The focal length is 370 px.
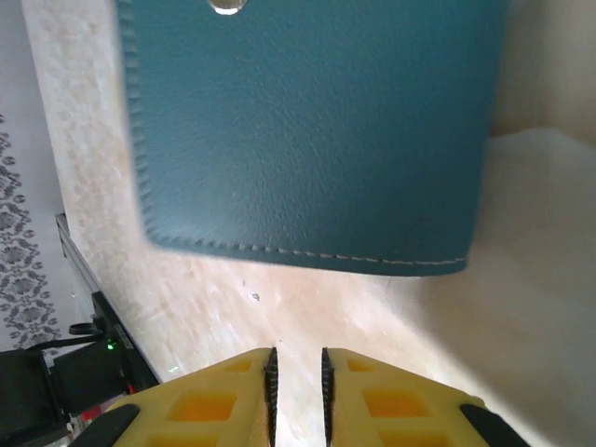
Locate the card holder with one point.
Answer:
(307, 131)

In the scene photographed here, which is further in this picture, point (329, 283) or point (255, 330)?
point (255, 330)

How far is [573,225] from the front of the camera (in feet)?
0.221

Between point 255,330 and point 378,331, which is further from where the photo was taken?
point 255,330

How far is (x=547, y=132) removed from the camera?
67 mm

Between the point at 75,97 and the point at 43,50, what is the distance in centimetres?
10.6

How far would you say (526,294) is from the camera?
0.077m

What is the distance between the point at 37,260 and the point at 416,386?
2.278 ft

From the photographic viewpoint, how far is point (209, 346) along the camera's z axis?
220 mm

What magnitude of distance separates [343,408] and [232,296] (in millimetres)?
124

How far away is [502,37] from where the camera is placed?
66 millimetres

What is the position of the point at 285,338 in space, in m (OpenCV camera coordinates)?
(-0.005, 0.046, 0.153)

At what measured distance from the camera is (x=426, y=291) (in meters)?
0.095

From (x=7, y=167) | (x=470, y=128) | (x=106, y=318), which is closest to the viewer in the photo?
(x=470, y=128)

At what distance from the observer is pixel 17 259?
22.64 inches

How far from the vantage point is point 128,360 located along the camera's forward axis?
364mm

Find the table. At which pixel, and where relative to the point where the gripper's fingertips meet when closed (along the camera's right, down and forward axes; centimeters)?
(232, 311), offset (-3.4, 0.7, 9.1)

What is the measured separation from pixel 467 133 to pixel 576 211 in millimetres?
25

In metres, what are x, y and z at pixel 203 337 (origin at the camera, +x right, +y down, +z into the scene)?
(-0.058, 0.067, 0.224)
